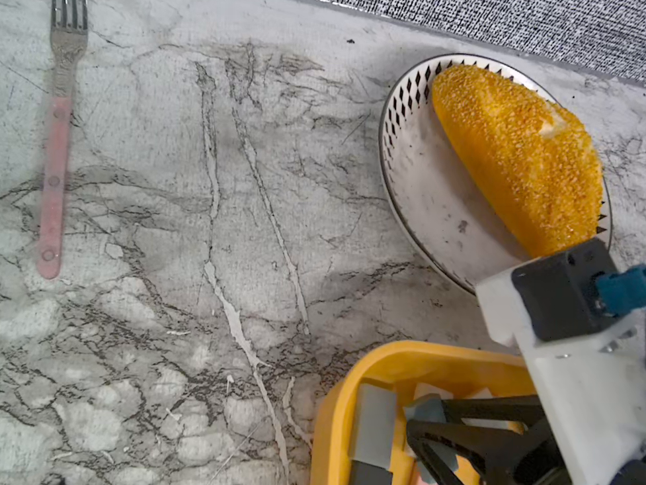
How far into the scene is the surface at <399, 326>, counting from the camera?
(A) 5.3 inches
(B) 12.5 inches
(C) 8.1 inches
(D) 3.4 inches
(B) 12.5 inches
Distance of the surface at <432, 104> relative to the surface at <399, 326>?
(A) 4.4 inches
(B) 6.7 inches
(B) 6.7 inches
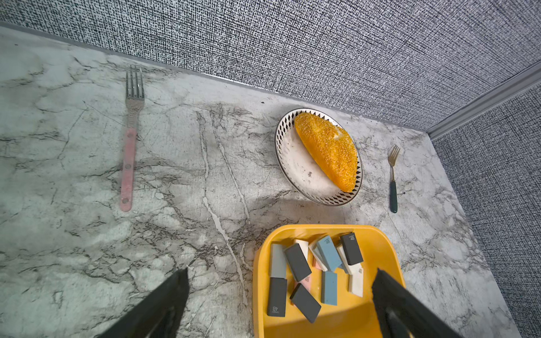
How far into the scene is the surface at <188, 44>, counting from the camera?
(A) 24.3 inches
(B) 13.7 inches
(B) 13.7 inches
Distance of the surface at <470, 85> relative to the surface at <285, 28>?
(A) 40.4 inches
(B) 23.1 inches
(B) 23.1 inches
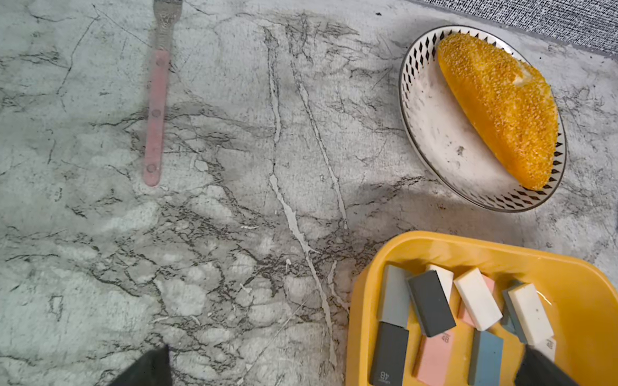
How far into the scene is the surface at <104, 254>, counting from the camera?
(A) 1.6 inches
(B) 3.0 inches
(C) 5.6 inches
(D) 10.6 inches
(D) 10.6 inches
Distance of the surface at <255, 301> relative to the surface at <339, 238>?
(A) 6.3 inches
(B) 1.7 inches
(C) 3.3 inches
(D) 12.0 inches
(C) 3.3 inches
